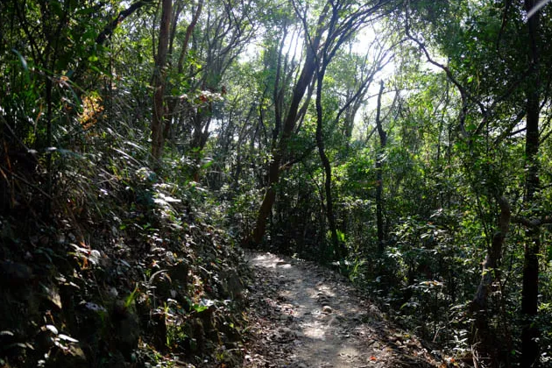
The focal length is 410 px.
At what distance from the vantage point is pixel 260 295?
771 cm

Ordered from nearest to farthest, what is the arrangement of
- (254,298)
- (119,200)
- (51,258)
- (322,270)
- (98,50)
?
1. (51,258)
2. (98,50)
3. (119,200)
4. (254,298)
5. (322,270)

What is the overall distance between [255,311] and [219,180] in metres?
17.6

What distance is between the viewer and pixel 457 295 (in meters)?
9.29

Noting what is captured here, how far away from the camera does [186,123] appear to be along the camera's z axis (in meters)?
17.5

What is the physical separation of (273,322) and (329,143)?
8.81 metres

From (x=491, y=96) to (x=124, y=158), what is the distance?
7763 millimetres

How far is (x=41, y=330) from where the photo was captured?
2.46 m

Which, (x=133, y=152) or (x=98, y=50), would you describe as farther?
(x=133, y=152)

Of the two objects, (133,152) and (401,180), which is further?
(401,180)

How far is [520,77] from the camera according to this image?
26.9ft

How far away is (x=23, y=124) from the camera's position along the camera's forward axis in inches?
121

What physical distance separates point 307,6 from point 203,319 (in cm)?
1104

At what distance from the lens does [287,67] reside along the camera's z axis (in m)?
19.3

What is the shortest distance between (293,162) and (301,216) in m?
2.44

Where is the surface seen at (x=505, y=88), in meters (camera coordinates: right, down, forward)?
(4.73, -1.96, 8.48)

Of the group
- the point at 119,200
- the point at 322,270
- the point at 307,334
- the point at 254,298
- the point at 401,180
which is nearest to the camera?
the point at 119,200

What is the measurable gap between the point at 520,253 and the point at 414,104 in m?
6.34

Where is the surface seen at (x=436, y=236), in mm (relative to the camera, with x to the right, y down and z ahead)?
(3151, 1023, 7977)

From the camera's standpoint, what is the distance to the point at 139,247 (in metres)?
4.24

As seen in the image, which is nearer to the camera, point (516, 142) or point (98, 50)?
point (98, 50)

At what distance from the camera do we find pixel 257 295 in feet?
25.0

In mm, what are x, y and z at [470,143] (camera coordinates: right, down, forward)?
(3034, -632, 6371)
